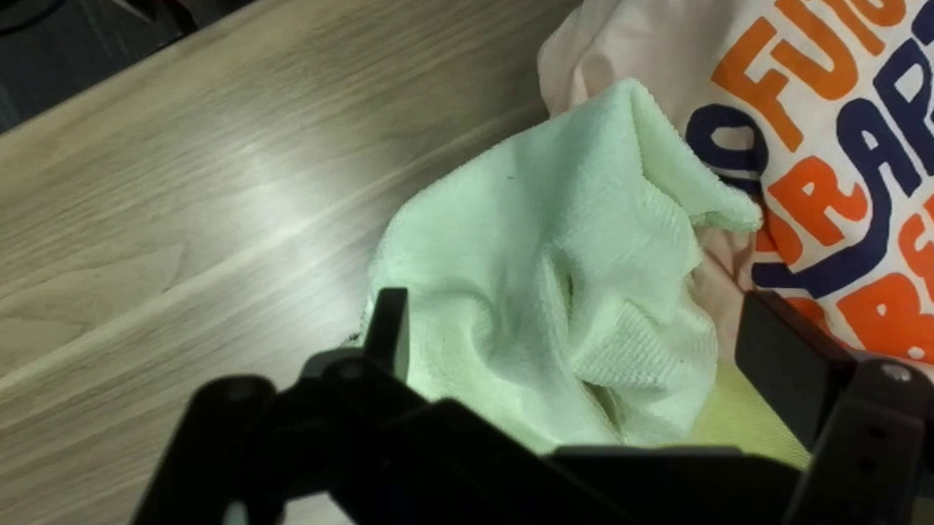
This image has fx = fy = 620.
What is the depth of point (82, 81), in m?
1.059
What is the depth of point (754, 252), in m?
0.262
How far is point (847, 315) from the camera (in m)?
0.239
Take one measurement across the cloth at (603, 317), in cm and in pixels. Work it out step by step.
Real size ≈ 13.7 cm
Endpoints: (460, 167), (696, 414)
Apparent size = √((696 − 460)² + (414 − 167)²) = 342 px
